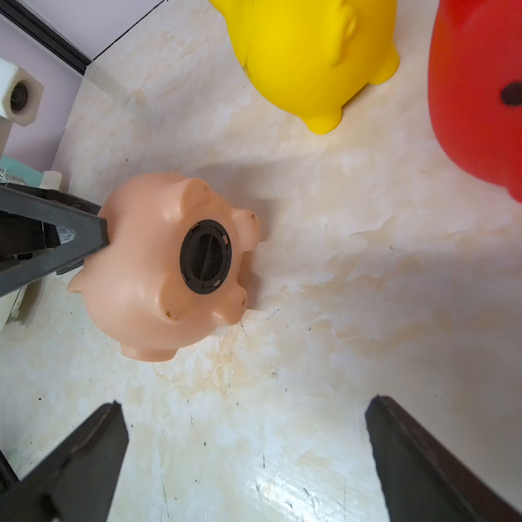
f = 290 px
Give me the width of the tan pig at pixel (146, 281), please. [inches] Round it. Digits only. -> 4
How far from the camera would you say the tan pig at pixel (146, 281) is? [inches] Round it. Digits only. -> 6
